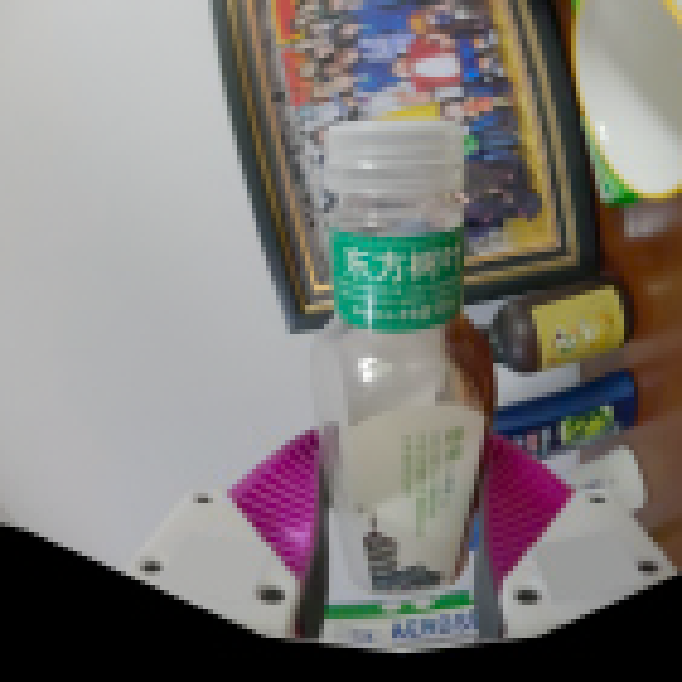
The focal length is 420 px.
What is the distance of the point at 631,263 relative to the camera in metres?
0.304

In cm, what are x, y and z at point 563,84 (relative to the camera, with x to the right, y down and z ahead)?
(20.1, -23.1, 29.6)

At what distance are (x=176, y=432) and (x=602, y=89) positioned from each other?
0.690 meters

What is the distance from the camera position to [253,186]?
0.410 metres

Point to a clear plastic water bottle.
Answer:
(403, 350)

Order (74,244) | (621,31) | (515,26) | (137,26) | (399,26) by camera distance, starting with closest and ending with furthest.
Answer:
(621,31)
(515,26)
(399,26)
(137,26)
(74,244)

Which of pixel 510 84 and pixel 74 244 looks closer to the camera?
pixel 510 84

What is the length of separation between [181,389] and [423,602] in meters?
0.439

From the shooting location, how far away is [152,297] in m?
0.553

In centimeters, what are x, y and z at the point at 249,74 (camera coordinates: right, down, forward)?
(-10.7, -27.0, 37.2)

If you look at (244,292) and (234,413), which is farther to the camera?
(234,413)

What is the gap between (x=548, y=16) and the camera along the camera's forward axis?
268 mm

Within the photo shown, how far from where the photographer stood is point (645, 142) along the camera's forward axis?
13.8 cm

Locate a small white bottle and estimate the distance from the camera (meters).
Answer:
[616, 476], 0.359 meters

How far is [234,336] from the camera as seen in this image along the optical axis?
1.829ft

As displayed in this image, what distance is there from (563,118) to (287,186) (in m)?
0.288

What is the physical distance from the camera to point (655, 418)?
31.1 cm

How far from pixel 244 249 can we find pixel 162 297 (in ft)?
0.487

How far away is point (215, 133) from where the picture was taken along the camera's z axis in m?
0.453
